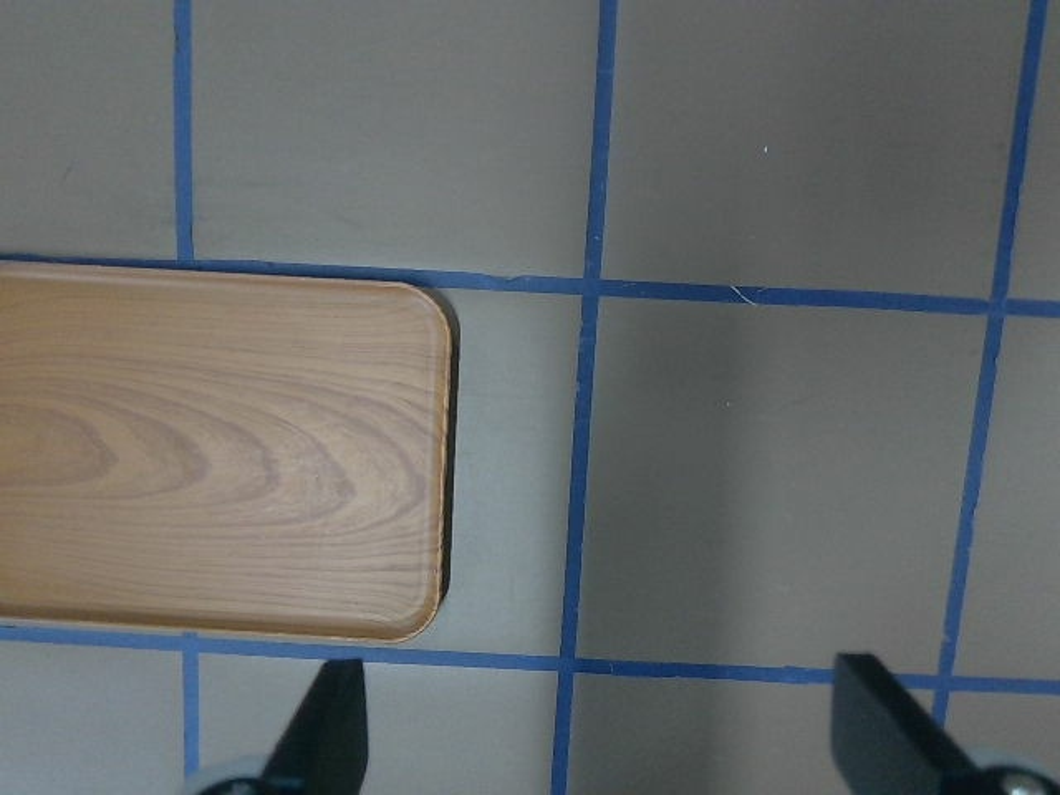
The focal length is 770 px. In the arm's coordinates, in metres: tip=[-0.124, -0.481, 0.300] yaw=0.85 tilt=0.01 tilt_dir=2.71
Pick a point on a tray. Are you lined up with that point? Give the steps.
Tray: pixel (226, 439)
Spot straight below the gripper: (560, 440)
Gap right in the image ≈ -0.207 m
Gap up in the image ≈ 0.004 m
Image right, in the arm's axes = (cos(yaw), sin(yaw)) = (cos(0.85), sin(0.85)) = (0.660, 0.751)
Image up, in the arm's axes = (-sin(yaw), cos(yaw)) = (-0.751, 0.660)
Move = gap right * image right + gap up * image up = -0.207 * (0.660, 0.751) + 0.004 * (-0.751, 0.660) = (-0.140, -0.153) m
Target = tip + move = (-0.124, -0.481) + (-0.140, -0.153) = (-0.264, -0.634) m
Length of the move = sqrt((-0.140)^2 + (-0.153)^2) = 0.207 m
Lined up (within 0.02 m)? 0.207 >= 0.02, so no
